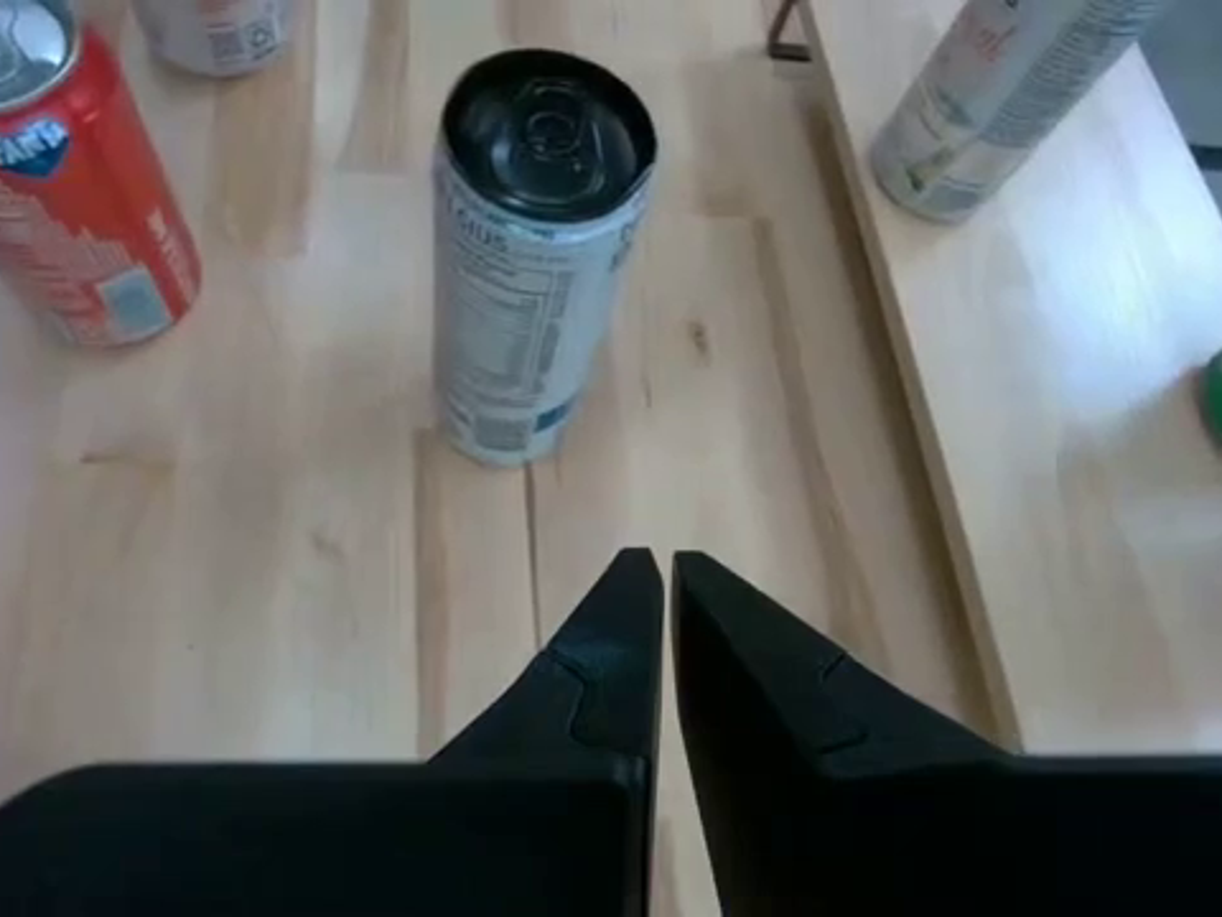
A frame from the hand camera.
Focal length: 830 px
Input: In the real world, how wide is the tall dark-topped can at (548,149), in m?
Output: 0.051 m
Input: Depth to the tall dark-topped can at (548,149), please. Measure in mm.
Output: 204 mm
